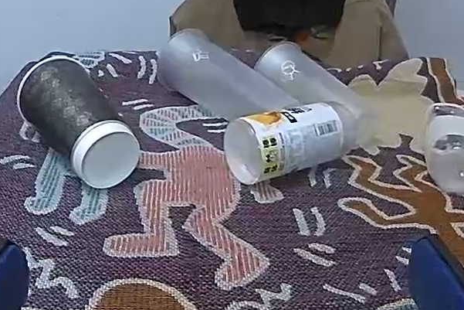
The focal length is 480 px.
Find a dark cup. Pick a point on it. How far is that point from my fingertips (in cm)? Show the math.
Where the fingertips would meet: at (216, 231), depth ≈ 13.1 cm
Dark cup: at (60, 99), depth ≈ 43.7 cm
Ahead = object depth - fingertip depth = 43.7 - 13.1 = 30.6 cm
Right of the fingertips ≈ -14.9 cm
Down from the fingertips ≈ -4.3 cm
Straight-line distance = √(ahead² + right² + down²) = √(30.6² + (-14.9)² + (-4.3)²) = 34.3 cm
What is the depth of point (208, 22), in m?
1.21
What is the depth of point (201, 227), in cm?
38.2
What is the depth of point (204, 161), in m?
0.48
